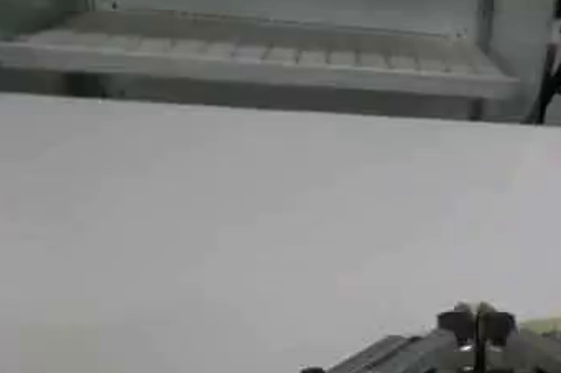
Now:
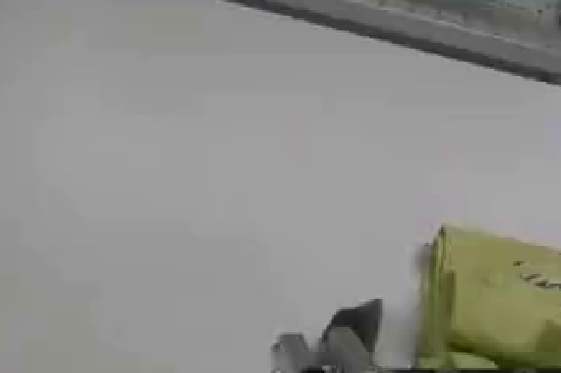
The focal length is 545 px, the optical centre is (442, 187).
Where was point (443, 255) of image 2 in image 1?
out of view
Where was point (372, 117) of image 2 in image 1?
[303, 211]
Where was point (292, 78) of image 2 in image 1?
[205, 182]
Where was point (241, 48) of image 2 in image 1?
[141, 157]
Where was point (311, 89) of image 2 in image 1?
[229, 192]
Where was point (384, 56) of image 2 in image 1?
[305, 130]
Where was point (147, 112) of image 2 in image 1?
[31, 273]
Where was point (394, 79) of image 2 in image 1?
[320, 156]
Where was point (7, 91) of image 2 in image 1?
out of view
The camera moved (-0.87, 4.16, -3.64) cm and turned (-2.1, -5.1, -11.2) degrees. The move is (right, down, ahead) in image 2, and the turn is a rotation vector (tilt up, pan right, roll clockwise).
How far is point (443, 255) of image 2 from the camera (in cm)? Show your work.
Match in image 1: out of view, so can't triangulate
Estimated depth ≈ 27.8 cm
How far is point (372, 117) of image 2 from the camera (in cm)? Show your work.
Match in image 1: (303, 211)
Lens distortion: small
Without the rotation = (303, 211) rotated by (2.1, 5.1, 11.2) degrees = (353, 169)
Parallax in y = 169 − 117 = 52 px
Pixels from centre = 169 − 187 = -18 px
Depth = (focal length × move down − pixels from centre × move ahead) / parallax = (545 × 4.16 − (-18) × (-3.64)) / 52 = (2267.2 − 65.52) / 52 = 2201.68 / 52 = 42.3 cm
